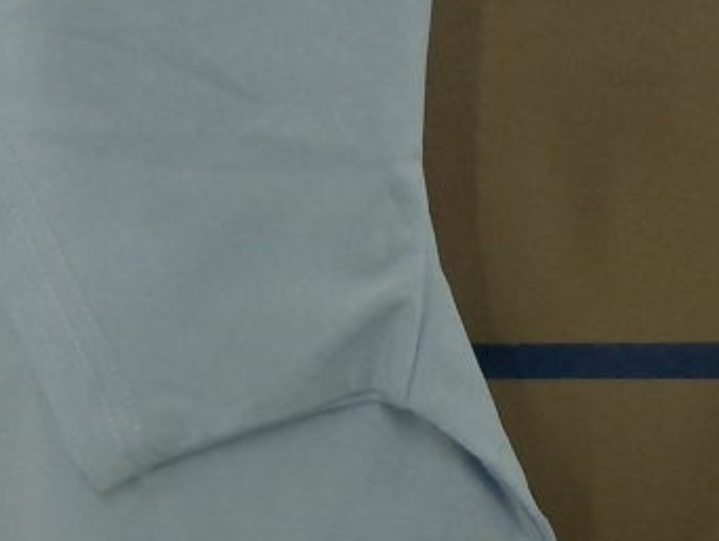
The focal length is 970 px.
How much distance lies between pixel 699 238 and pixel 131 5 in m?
0.168

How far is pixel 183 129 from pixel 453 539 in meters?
0.134

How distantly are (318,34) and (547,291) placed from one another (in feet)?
0.308

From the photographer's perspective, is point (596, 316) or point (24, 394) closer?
point (596, 316)

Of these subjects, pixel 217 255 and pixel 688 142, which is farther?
pixel 217 255

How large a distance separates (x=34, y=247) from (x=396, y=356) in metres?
0.105

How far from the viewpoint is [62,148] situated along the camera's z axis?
0.281m

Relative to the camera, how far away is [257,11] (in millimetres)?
267

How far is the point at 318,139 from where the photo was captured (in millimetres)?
267

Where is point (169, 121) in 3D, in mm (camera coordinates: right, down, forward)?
(-52, -41, 274)

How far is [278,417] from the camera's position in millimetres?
275

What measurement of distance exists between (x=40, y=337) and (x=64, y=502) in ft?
0.151

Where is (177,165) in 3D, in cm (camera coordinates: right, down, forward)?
(-5.0, -2.9, 27.5)

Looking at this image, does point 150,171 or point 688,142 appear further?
point 150,171

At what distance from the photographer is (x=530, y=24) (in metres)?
0.255

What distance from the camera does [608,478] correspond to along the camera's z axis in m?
0.263

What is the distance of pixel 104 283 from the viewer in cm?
28.0

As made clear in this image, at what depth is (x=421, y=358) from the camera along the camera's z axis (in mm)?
265

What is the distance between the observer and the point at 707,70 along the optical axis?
0.248 meters

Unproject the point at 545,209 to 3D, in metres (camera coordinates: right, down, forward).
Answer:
(0.050, -0.016, 0.259)

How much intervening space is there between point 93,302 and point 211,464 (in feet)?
0.181
